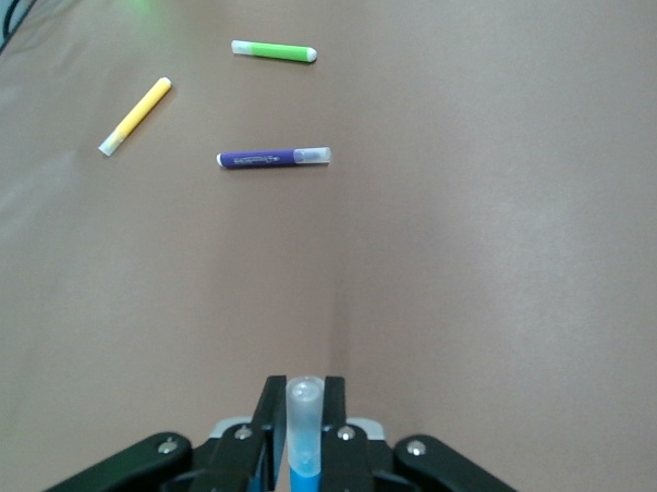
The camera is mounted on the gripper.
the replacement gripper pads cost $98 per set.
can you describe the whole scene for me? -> three markers, one green, one yellow and one purple-blue, are lying spread out on a smooth brownish surface. at the bottom, a black gripper is holding another marker with a clear cap and a bright blue body. there's a bit of something dark like a cable in the top left corner.
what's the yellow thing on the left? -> it's a yellow marker with a whitish cap.
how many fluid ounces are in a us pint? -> 16 fluid ounces
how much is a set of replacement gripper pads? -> a set costs $98.
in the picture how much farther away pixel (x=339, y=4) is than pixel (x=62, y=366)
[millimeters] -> 113 millimetres
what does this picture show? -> a black robot gripper holding a marker over a plain brownish surface with a few more markers lying on it.
